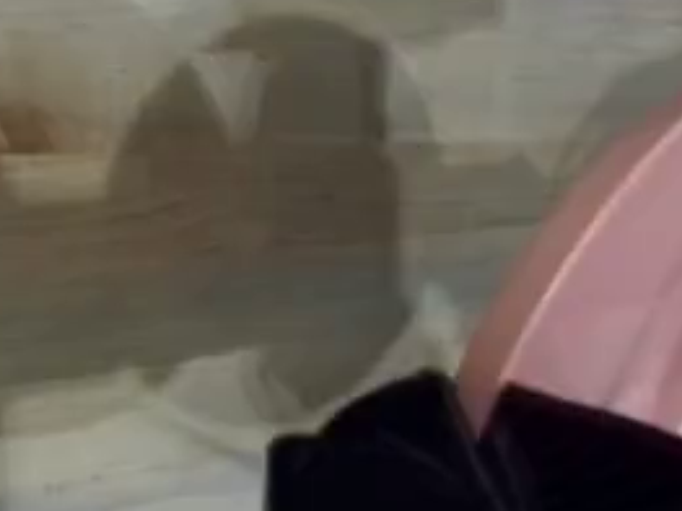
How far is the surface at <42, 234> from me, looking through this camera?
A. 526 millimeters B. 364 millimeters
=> B
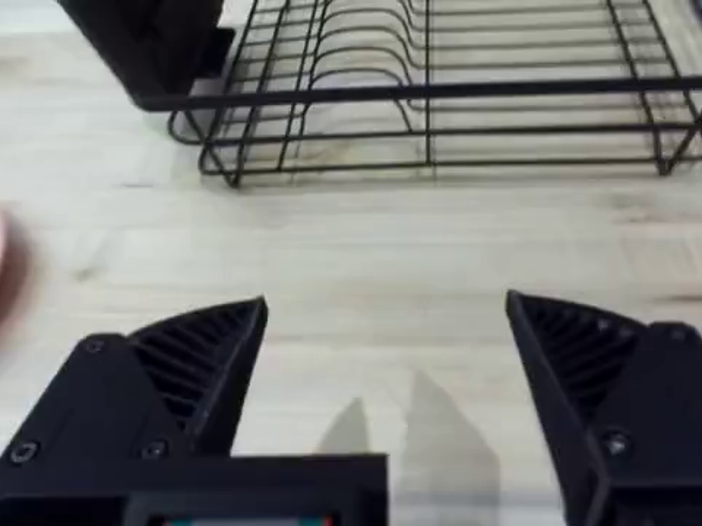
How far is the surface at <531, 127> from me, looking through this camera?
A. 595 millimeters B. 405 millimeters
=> B
